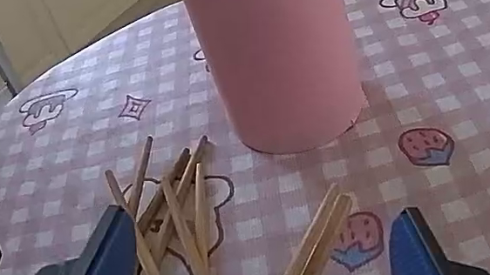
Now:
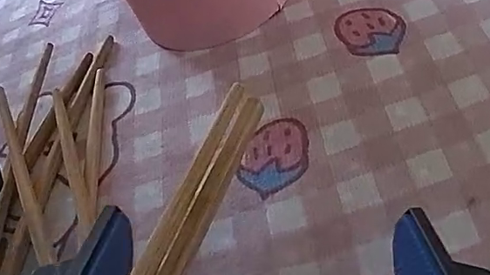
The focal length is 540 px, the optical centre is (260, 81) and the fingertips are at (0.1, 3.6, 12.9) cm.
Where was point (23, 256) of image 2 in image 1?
out of view
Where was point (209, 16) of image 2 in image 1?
[298, 129]
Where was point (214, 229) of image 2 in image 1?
out of view
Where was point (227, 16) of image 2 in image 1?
[312, 129]
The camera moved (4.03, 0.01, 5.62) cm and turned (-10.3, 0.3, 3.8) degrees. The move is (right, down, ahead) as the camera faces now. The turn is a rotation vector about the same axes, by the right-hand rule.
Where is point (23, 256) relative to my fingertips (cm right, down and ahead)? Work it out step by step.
In image 1: out of view, so can't triangulate
Estimated depth ≈ 18.4 cm
Right of the camera ≈ -9.0 cm
Down from the camera ≈ 6.7 cm
From the fingertips = (right, down, depth) − fingertips = (-9.0, 6.7, 18.4) − (0.1, 3.6, 12.9) = (-9.1, 3.1, 5.5) cm
Is that point where the fingertips would close? no
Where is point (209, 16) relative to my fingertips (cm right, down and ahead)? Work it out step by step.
In image 1: (298, 129)
Lens distortion: small
Corrected for the turn = (298, 129) rotated by (10.3, -0.3, -3.8) degrees = (295, 29)
Shift in x = 295 − 209 = 86 px
Pixels from centre = 295 − 260 = 35 px
Depth = (focal length × move right − pixels from centre × move ahead) / shift = (540 × 4.03 − 35 × 5.62) / 86 = (2176.2 − 196.7) / 86 = 1979.5 / 86 = 23.0 cm
Right of the camera = (x − centre x) × depth / focal length = (209 − 260) × 23.0 / 540 = -2.2 cm
Down from the camera = (y − centre y) × depth / focal length = (16 − 81) × 23.0 / 540 = -2.8 cm
From the fingertips = (right, down, depth) − fingertips = (-2.2, -2.8, 23.0) − (0.1, 3.6, 12.9) = (-2.3, -6.4, 10.1) cm
Is that point where the fingertips would close? no
